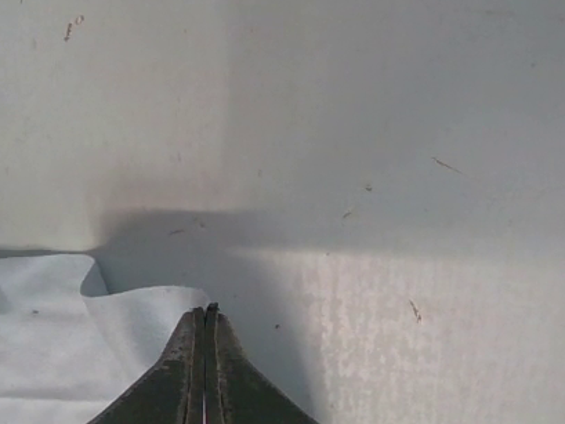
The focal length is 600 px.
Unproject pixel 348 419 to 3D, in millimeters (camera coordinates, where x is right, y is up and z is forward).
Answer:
(20, -64, 182)

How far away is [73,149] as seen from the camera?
0.167 metres

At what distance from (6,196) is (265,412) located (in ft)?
0.421

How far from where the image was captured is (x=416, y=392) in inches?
6.91

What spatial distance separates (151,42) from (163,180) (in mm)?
37

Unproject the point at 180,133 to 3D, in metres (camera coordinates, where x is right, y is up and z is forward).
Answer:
(-0.028, 0.021, 0.161)

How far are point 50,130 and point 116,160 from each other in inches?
0.84

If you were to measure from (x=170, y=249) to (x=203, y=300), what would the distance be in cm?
1.8

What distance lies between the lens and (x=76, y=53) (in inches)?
6.22

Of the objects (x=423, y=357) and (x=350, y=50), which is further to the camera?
(x=423, y=357)

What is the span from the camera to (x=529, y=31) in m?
0.141

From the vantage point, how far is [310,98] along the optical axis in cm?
15.3

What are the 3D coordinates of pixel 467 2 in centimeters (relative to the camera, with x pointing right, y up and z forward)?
(4.0, 4.6, 14.1)

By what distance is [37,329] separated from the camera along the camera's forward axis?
0.190 metres

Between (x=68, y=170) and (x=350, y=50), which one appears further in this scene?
(x=68, y=170)

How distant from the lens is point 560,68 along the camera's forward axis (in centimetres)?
14.3

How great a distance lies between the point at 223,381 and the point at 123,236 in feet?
0.290

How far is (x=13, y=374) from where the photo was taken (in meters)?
0.199

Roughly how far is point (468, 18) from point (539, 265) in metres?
0.063

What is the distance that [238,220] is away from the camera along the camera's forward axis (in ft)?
0.547
